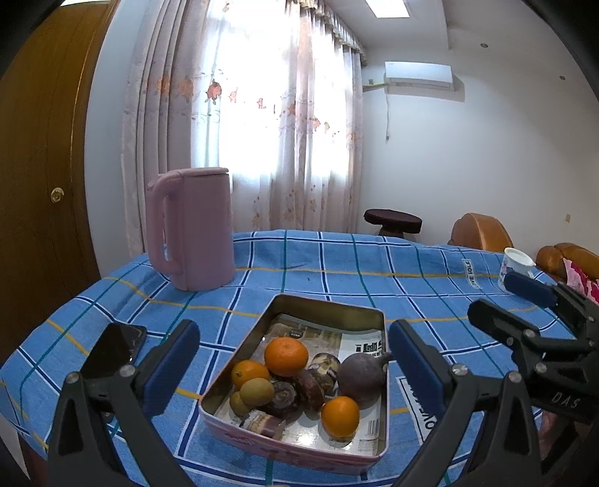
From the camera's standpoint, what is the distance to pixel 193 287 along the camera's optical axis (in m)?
0.382

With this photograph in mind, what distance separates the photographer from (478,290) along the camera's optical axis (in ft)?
1.319

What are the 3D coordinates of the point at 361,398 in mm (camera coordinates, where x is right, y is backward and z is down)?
(63, -175, 131)

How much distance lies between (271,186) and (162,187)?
4.070ft

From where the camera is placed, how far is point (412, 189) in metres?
2.273

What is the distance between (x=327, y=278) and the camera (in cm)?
45.0

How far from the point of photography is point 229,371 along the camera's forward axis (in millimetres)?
190

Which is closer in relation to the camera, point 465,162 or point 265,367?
point 265,367

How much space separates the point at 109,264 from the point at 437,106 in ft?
10.211

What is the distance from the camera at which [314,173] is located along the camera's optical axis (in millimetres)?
1754

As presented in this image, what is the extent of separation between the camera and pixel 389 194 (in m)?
2.429

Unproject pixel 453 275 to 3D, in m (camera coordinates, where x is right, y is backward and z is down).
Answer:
(0.387, -0.454, 0.046)

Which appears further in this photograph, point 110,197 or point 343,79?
point 343,79

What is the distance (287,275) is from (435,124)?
8.552 ft

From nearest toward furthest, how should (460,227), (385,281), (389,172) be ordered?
1. (385,281)
2. (460,227)
3. (389,172)

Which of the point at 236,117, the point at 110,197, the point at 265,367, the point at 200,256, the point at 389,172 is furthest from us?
the point at 389,172

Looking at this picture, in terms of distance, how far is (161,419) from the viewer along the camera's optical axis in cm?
15.0

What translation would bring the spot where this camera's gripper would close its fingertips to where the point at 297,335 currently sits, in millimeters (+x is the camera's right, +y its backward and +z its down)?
(6, -163, 72)

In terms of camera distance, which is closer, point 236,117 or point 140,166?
point 140,166

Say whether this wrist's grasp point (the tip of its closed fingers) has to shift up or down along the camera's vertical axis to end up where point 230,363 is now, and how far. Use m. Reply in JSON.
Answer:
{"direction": "down", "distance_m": 0.065}

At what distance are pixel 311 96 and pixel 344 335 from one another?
5.594ft

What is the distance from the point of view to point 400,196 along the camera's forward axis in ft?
7.760

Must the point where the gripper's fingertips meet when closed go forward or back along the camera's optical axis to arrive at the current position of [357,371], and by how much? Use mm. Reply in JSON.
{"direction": "forward", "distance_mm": 53}

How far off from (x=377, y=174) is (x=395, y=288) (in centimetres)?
239.6

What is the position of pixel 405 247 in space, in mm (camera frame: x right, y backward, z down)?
(264, -492, -20)

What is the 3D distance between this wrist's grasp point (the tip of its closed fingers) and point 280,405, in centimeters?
10.7

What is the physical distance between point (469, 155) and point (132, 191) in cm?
288.3
